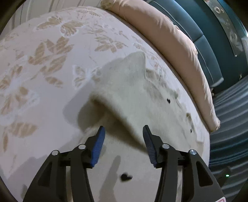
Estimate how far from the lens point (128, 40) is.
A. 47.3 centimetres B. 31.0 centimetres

B

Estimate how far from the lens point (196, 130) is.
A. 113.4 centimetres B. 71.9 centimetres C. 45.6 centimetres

C

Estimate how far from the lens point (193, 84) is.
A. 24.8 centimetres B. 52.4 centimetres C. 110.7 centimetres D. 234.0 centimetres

B

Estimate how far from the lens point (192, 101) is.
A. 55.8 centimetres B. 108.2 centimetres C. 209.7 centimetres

A

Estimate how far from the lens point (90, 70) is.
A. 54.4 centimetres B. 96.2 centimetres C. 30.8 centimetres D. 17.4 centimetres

D

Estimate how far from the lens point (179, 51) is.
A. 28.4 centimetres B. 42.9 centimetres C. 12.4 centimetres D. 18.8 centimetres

B

